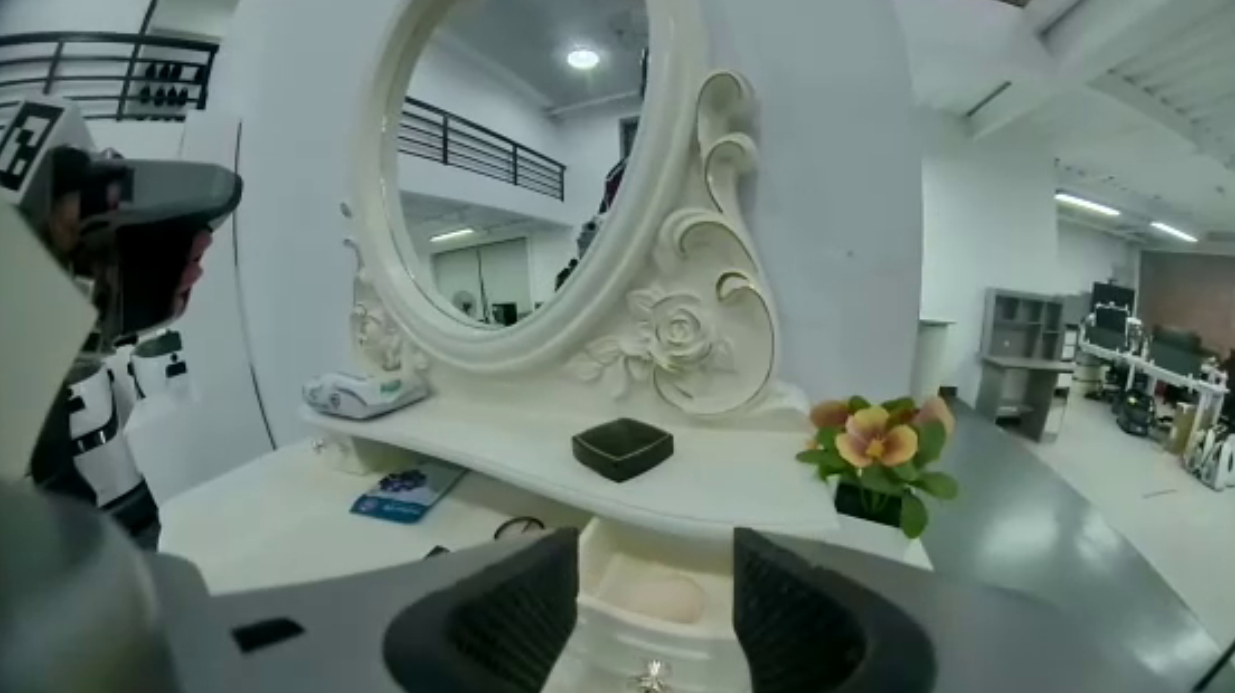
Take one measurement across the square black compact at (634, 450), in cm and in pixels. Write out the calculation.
Actual size ≈ 8.0 cm
Edge pixels: (573, 450), (672, 450)
Size in the image = 672 - 573 = 99 px
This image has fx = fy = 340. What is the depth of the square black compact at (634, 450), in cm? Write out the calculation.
Distance from the camera = focal length × actual size / size in the image = 340 × 8.0 / 99 = 27.5 cm
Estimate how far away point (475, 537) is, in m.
0.299
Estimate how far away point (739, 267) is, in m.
0.278
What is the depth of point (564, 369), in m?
0.363
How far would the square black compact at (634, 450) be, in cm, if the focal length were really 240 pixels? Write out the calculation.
Distance from the camera = focal length × actual size / size in the image = 240 × 8.0 / 99 = 19.4 cm
